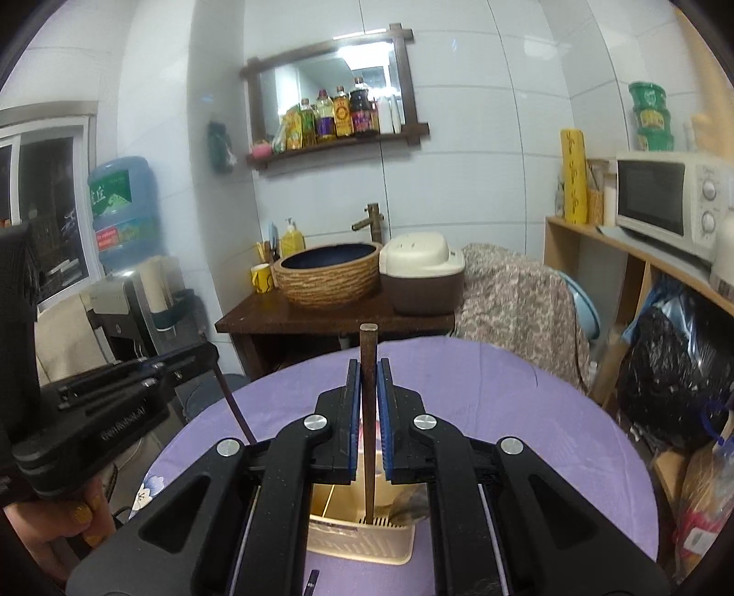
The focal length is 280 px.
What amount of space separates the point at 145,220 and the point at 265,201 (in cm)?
55.8

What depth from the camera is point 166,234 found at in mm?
841

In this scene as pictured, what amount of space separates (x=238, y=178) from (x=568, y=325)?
1327mm

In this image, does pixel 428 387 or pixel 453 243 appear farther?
pixel 453 243

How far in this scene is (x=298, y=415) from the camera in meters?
0.447

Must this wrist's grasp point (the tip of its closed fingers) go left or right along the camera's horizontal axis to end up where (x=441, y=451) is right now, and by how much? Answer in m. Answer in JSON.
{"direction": "right", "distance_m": 0.018}

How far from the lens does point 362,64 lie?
880 mm

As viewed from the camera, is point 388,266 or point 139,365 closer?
point 139,365

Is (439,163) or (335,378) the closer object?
(335,378)

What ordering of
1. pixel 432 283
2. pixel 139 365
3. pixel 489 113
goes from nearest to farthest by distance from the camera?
pixel 139 365 → pixel 432 283 → pixel 489 113

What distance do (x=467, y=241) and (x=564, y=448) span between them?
945 mm

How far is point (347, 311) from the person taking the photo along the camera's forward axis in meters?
0.846

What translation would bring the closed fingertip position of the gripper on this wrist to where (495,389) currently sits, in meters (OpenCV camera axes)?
(0.220, 0.125, 0.305)

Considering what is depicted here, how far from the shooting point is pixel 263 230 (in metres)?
1.213

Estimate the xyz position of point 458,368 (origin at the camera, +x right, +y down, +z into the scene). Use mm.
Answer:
(169, 136, 496)

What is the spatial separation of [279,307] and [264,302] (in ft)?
0.377

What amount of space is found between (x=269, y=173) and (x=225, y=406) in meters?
1.004

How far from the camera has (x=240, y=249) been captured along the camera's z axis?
1.058 m

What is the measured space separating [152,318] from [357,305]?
68.9 centimetres

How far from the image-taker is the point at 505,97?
84.4 centimetres

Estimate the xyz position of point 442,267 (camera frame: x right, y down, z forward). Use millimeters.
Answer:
(186, -72, 686)

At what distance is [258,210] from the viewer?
1.180 metres

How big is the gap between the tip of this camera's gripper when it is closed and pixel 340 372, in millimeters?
433

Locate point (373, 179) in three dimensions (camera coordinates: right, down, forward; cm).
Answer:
(2.3, -46.9, 107.1)

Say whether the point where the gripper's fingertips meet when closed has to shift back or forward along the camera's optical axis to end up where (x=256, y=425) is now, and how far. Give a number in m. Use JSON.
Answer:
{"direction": "forward", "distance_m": 0.297}

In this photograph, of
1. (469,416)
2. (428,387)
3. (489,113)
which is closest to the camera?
(469,416)

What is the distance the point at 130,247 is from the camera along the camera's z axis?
68.7 cm
